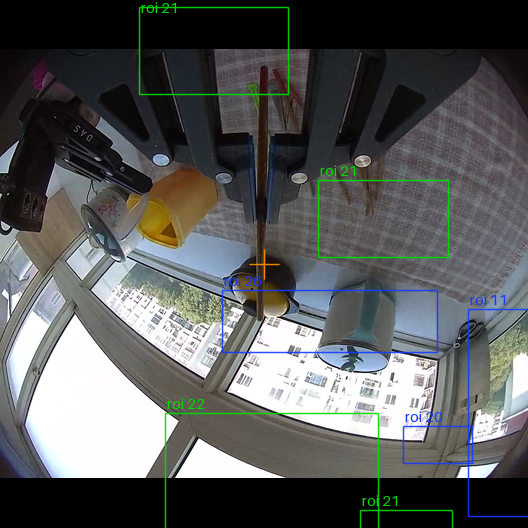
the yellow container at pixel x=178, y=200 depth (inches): 11.9
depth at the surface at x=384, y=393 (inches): 16.9
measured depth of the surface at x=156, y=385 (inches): 17.2
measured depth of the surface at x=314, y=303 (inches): 21.7
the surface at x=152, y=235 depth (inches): 15.4
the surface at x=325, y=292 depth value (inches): 19.4
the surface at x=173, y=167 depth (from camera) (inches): 15.5
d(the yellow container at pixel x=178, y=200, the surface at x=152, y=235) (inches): 5.5
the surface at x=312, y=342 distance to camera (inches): 22.5
